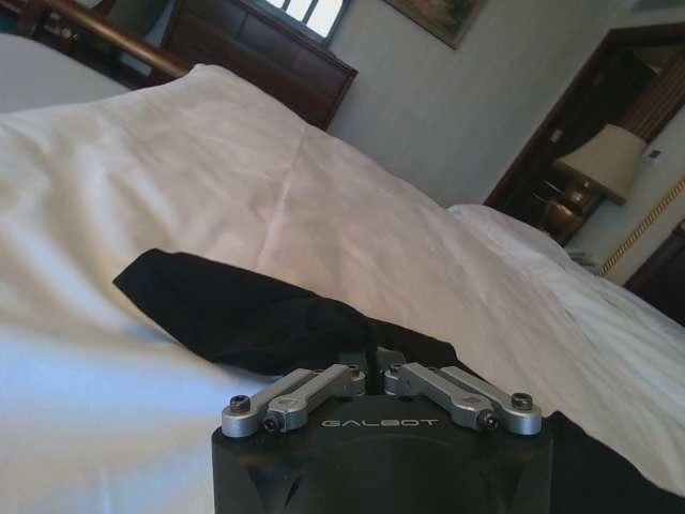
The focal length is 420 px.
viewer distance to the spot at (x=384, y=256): 0.62m
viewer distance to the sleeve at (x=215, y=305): 0.25m
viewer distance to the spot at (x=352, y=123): 3.33m
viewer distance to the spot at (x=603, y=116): 3.21m
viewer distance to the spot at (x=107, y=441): 0.19m
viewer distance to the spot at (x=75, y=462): 0.18m
